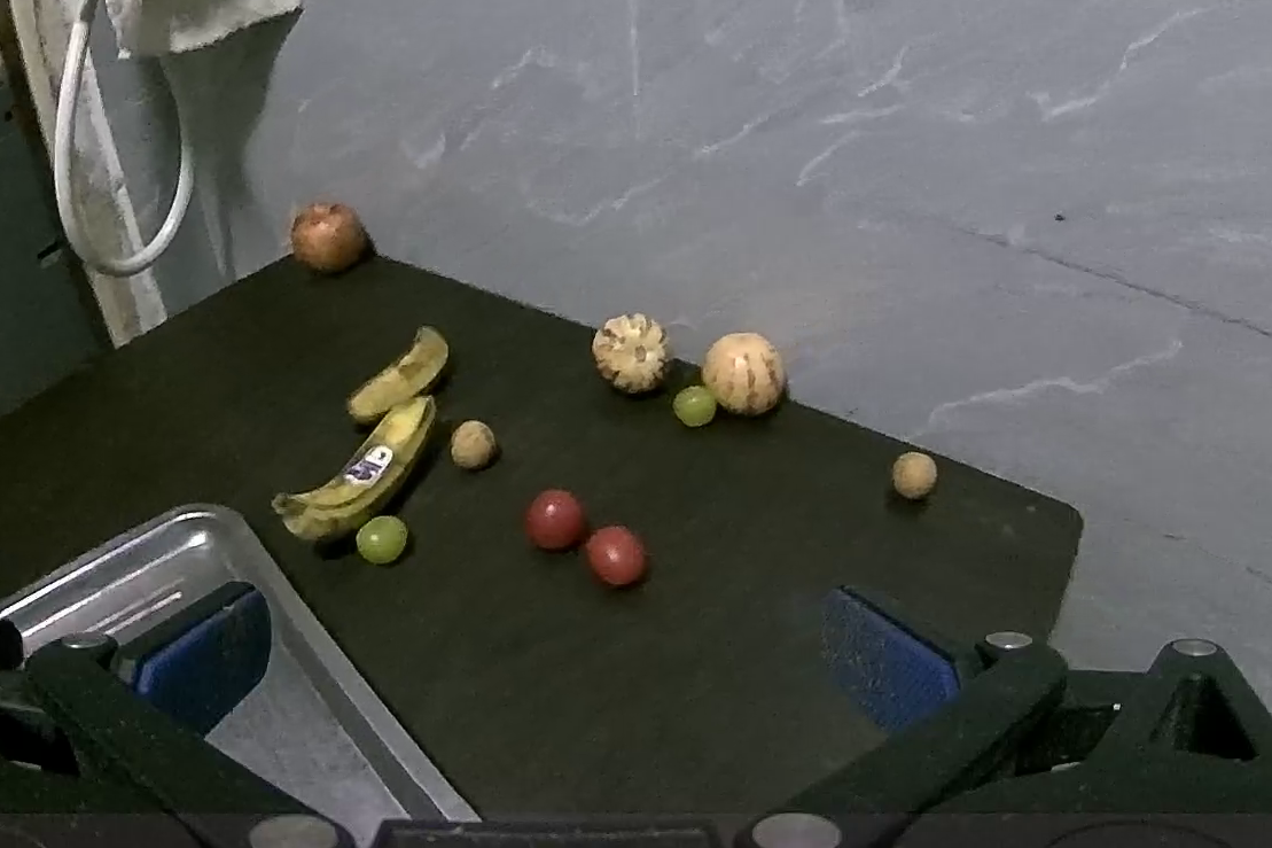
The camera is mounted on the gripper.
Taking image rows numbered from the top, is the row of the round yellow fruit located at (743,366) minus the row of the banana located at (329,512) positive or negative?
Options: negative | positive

negative

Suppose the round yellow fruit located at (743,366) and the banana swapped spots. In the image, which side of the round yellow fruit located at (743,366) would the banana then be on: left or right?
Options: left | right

right

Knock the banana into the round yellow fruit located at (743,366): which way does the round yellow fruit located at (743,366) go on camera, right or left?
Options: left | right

right

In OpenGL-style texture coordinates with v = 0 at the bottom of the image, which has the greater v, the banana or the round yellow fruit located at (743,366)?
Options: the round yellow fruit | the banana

the round yellow fruit

